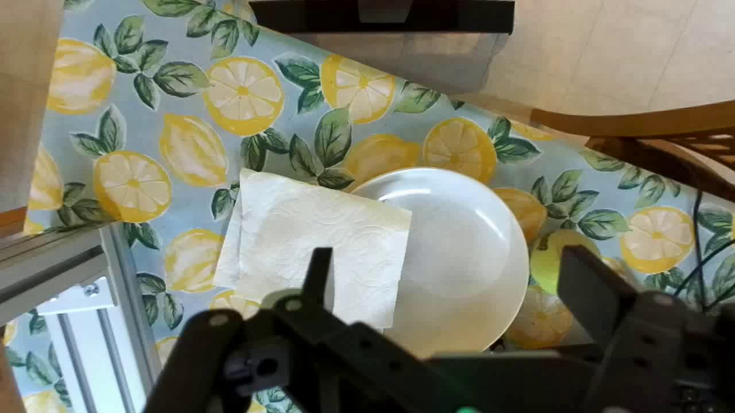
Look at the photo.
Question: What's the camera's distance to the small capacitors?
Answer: No small capacitors in view

Question: Point to a white plate.
Answer: <460, 246>

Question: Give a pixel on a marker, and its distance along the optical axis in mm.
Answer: Not in view

